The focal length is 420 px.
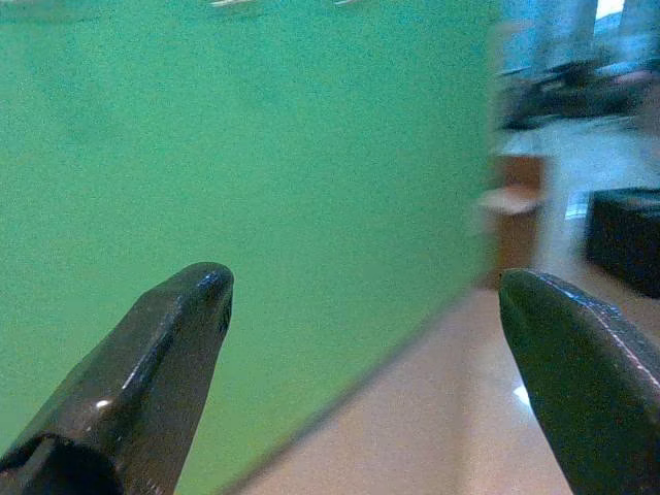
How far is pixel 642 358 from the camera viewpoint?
0.211 ft

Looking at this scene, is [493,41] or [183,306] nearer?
[183,306]

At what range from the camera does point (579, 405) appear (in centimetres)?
7.2

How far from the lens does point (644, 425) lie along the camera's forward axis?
0.06m

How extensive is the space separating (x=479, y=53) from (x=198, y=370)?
86.0 cm

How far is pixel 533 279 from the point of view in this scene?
3.61 inches

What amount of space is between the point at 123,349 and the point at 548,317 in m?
0.08

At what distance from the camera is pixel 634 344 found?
6.7 cm

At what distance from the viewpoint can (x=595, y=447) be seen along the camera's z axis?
0.07 metres

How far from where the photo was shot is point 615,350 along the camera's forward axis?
6.6cm

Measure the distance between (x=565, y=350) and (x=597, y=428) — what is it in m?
0.01

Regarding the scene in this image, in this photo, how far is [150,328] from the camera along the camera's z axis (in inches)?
2.66

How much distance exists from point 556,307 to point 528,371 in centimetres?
1.6

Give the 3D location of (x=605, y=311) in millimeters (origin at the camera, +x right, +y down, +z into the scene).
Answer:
(48, 10, 76)

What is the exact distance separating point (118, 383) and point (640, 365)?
0.251 ft

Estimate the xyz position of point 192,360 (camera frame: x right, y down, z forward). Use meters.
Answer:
(-0.026, 0.019, 0.075)

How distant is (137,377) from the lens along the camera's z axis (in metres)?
0.06

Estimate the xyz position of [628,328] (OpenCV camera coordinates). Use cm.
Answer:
(5.0, 1.3, 7.2)
